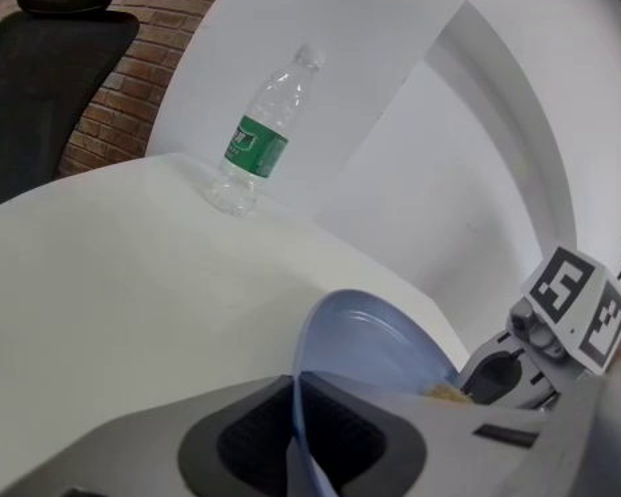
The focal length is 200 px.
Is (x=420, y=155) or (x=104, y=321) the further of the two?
(x=420, y=155)

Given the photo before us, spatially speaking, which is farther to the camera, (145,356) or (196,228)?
(196,228)

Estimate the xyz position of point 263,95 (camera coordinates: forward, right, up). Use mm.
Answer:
(217, -52, 191)

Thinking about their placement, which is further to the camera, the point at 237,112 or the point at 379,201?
the point at 379,201

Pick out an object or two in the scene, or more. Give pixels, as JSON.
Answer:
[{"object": "clear water bottle", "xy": [257, 140]}, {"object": "black office chair", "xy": [36, 87]}, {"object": "brick wall", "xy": [136, 87]}]

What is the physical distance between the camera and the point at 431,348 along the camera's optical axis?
209 mm

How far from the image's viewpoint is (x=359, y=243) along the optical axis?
0.565 m

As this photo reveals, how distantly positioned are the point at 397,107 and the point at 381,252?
38.9 cm

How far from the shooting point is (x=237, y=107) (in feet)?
1.101

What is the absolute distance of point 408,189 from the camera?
528mm

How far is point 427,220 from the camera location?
0.581 meters

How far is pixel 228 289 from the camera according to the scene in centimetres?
17.1

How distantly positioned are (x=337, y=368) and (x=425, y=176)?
1.856 feet

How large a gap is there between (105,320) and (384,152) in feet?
1.872

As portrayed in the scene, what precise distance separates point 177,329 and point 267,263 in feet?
0.464

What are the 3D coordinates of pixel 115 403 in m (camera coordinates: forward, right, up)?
(0.052, -0.094, -0.074)

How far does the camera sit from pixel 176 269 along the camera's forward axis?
152mm

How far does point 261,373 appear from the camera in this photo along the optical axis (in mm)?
120
